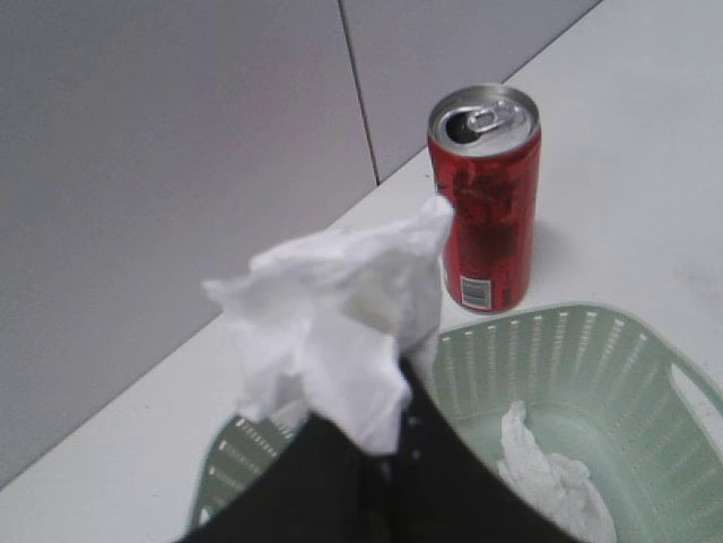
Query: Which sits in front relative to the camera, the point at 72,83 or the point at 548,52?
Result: point at 72,83
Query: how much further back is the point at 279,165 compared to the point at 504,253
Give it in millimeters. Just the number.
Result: 58
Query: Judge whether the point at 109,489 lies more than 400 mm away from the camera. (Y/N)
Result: N
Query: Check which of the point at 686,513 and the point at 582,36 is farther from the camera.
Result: point at 582,36
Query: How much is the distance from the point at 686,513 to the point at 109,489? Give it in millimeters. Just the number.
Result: 302
